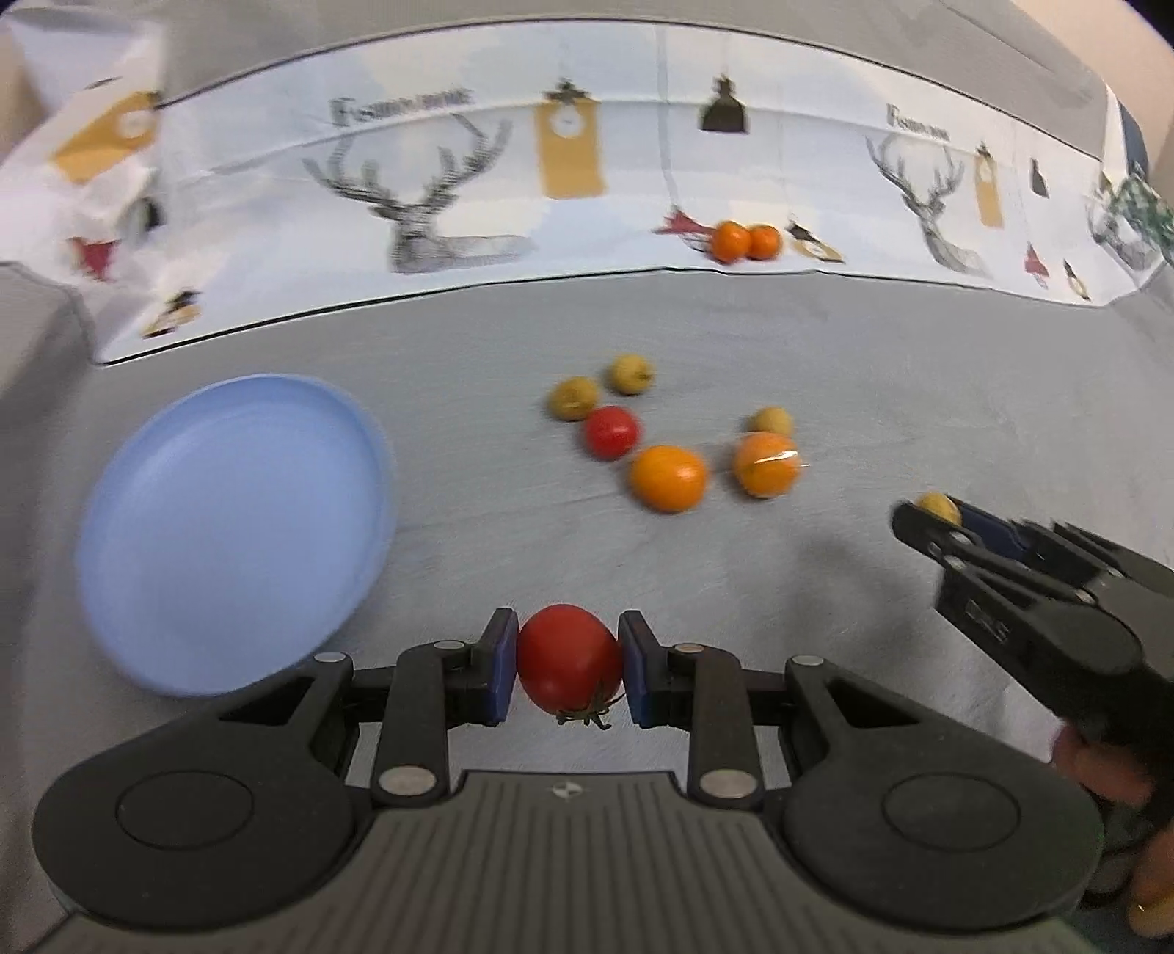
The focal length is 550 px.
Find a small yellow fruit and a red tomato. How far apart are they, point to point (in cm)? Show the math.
Small yellow fruit: pixel (577, 395), depth ≈ 31.6 cm
Red tomato: pixel (609, 428), depth ≈ 30.0 cm
Difference in the image plane ≈ 2.8 cm
Depth difference = 31.6 − 30.0 = 1.6 cm
Straight-line distance = √(difference in the image plane² + depth difference²) = √(2.8² + 1.6²) = 3.2 cm
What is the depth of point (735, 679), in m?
0.089
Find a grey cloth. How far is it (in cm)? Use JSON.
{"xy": [1025, 409], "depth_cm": 37.4}
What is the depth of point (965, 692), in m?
0.231
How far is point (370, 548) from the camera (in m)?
0.246
